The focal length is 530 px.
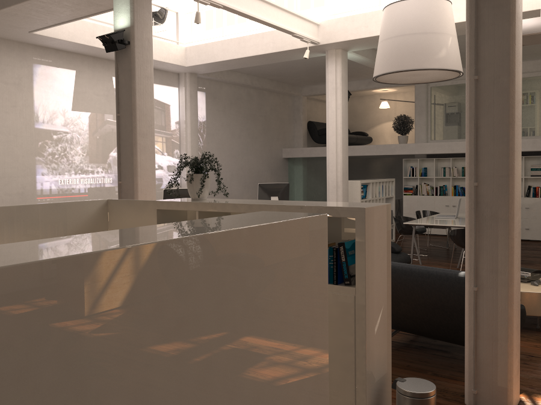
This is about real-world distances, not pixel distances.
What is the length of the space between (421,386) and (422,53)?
515 cm

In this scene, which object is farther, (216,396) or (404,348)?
(404,348)

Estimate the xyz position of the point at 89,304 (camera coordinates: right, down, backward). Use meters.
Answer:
(-0.69, 0.39, -2.04)

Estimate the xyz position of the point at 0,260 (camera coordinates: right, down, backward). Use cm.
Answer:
(-95, 20, -187)

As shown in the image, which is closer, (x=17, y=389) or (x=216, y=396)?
(x=17, y=389)

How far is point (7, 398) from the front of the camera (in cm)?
177

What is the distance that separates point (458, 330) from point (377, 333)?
1757 millimetres

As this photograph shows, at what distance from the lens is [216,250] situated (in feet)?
8.76

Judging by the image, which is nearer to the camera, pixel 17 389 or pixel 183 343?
pixel 17 389

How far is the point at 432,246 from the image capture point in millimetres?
15078

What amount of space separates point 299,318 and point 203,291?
38.2 inches

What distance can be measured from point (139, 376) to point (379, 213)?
2668 mm

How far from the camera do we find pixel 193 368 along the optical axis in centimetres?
255

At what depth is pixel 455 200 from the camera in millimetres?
16950

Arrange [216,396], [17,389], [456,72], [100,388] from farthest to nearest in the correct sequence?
[456,72] → [216,396] → [100,388] → [17,389]

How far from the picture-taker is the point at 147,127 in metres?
7.46

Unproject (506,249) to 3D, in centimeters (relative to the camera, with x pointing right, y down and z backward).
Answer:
(207, 41, -474)

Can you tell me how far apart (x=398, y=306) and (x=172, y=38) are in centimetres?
1139

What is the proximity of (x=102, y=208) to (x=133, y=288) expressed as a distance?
3.80m

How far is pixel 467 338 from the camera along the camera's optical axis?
16.3 ft

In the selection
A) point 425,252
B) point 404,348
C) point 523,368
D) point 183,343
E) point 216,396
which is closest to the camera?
point 183,343

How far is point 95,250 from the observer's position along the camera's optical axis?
208 centimetres

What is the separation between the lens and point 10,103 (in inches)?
435
